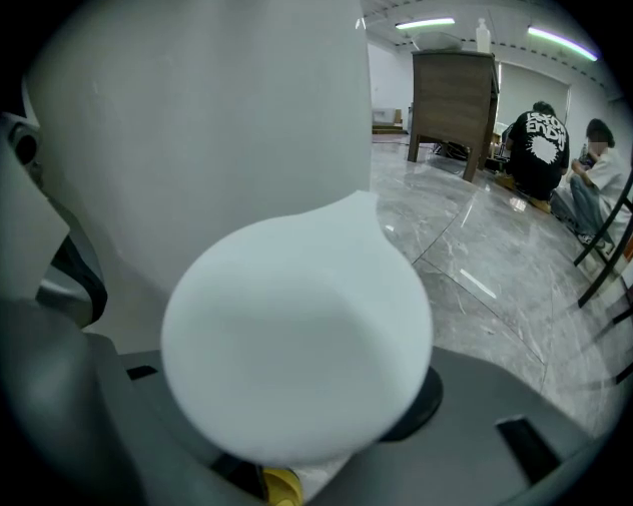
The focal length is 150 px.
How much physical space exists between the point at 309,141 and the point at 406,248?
29.9 cm

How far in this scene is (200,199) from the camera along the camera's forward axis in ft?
0.46

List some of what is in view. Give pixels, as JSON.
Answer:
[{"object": "smooth white bottle", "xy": [294, 338]}]

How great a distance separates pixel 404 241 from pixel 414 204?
219mm

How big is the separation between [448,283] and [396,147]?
1.76m

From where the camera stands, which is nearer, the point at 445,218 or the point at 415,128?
the point at 445,218

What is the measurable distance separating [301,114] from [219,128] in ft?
0.32

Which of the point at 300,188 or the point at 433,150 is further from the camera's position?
the point at 433,150

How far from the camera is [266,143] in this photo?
0.15m

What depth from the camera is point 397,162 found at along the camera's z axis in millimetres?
865

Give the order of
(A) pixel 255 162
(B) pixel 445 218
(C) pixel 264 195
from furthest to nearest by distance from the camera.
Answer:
(B) pixel 445 218 → (C) pixel 264 195 → (A) pixel 255 162

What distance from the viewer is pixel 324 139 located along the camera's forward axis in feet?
0.61

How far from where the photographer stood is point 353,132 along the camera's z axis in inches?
8.03

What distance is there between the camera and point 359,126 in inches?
8.03

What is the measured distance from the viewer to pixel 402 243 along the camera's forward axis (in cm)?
33.9

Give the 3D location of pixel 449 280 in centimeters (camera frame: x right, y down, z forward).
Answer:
(27.3, 5.5, 25.1)

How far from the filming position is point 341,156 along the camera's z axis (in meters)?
0.22

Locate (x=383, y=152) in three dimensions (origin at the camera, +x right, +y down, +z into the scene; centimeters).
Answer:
(58.1, -88.0, 112.9)
